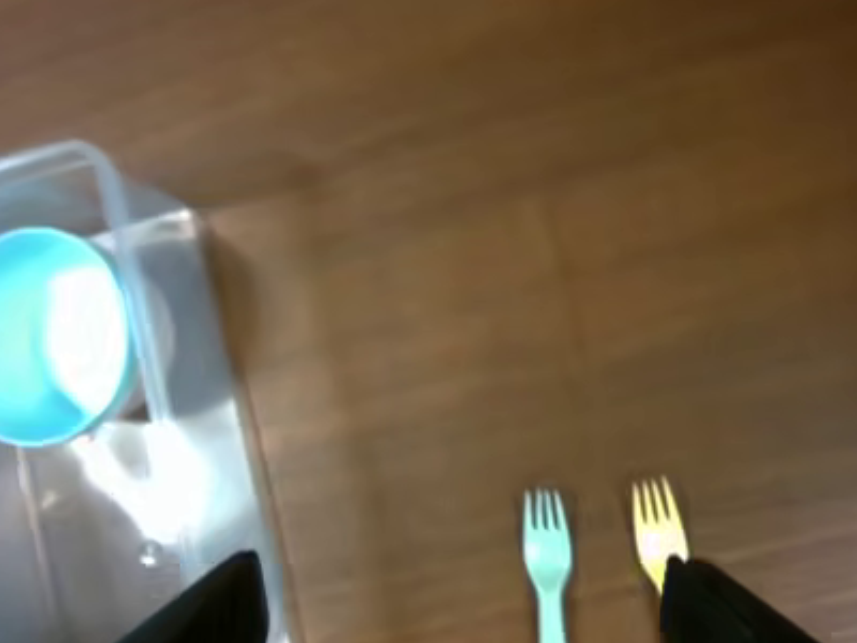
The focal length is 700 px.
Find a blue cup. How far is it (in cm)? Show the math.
Location: (33, 335)
Edge pixels: (14, 230), (52, 445)
Span in pixels = √((52 - 14)² + (445 - 230)²) = 218 px
Actual span ≈ 12.0 cm
Distance = focal length × actual span / span in pixels = 700 × 12.0 / 218 = 38.5 cm
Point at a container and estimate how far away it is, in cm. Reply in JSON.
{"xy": [28, 545], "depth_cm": 44.6}
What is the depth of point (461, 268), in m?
0.408
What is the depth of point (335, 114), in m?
0.427
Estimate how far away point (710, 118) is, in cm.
38.8
